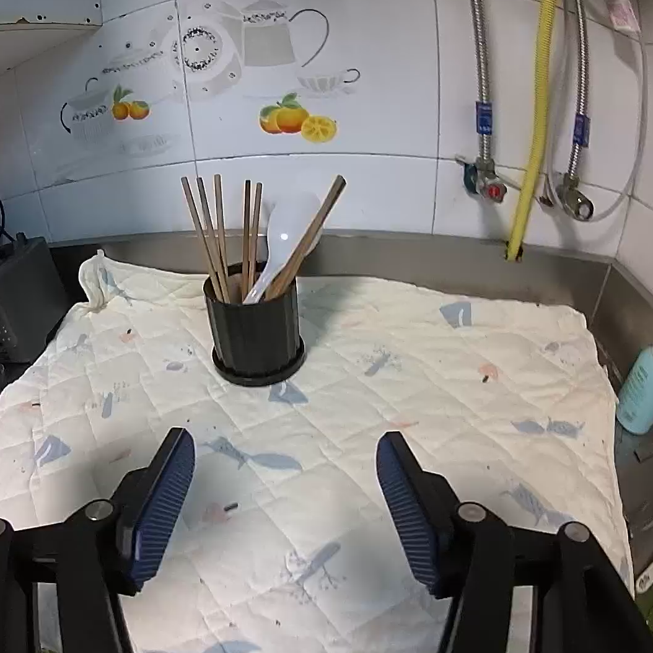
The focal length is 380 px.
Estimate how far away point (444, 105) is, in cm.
37.9
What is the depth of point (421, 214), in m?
0.47
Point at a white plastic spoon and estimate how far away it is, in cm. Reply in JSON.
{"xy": [293, 212], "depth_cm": 41.9}
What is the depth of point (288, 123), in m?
0.44
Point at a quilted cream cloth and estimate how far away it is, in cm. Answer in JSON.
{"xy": [282, 598], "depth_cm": 23.8}
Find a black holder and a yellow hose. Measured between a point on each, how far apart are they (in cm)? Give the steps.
Black holder: pixel (258, 349), depth ≈ 40.8 cm
Yellow hose: pixel (544, 106), depth ≈ 30.6 cm
Gap across the image ≈ 43.9 cm
Depth gap = 40.8 − 30.6 = 10.2 cm
Distance = √(gap across the image² + depth gap²) = √(43.9² + 10.2²) = 45.1 cm
